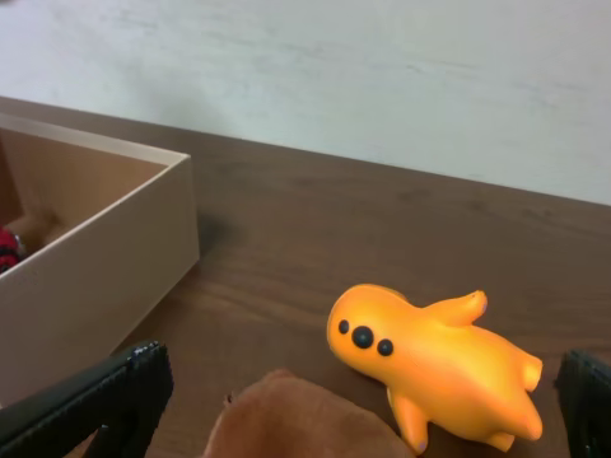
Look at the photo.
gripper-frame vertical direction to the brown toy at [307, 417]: down
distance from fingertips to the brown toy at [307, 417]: 114 millimetres
